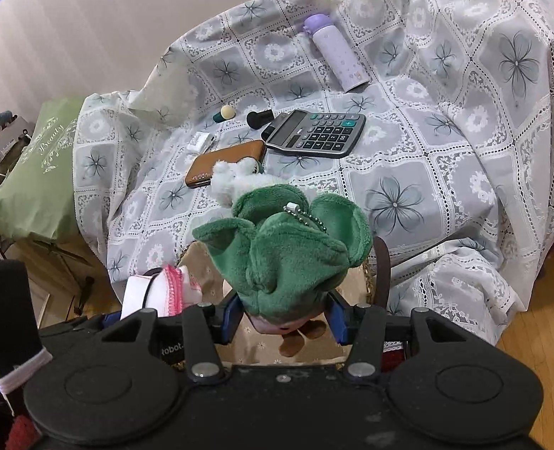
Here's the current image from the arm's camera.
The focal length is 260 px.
### Tell me which of pixel <449, 61> and the green plush toy at pixel <282, 258> sits nearer to the lens.
the green plush toy at pixel <282, 258>

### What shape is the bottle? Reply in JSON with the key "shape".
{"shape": "cylindrical"}

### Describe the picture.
A black robot gripper with blue-tipped fingers is at a green plush toy, with a calculator, a brown case, a purple-capped bottle and other items on a patterned cloth beyond it.

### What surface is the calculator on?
It is on a grey and white cloth with a flower pattern.

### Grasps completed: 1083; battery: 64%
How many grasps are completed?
1083 grasps

